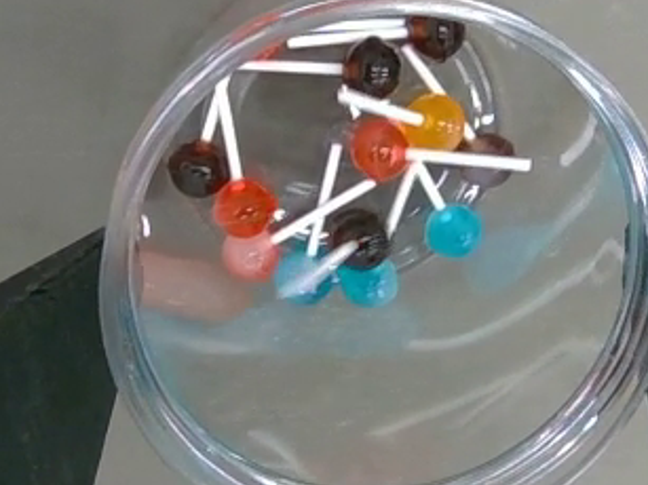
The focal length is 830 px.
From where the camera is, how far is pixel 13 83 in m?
0.200

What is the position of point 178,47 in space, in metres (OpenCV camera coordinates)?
(-0.035, -0.048, 0.199)

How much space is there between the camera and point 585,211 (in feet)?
0.683

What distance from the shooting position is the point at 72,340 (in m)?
0.123

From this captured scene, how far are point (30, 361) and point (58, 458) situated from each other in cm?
1.8

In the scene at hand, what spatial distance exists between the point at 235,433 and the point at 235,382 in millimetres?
13

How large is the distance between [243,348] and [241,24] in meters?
0.084

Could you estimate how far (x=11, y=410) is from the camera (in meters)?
0.105

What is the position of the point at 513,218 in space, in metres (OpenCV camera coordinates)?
(0.048, -0.006, 0.207)

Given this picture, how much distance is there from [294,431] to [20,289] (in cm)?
12.2

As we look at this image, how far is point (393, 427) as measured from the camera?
0.744 ft

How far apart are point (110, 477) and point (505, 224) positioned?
130 mm

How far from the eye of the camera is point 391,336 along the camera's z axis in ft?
0.729

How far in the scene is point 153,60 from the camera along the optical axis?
0.655ft

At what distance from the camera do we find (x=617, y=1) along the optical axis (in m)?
0.199

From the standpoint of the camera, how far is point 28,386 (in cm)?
10.9

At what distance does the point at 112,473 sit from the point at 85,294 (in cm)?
12.7

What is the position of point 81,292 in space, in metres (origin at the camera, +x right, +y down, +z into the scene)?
(-0.036, 0.007, 0.126)
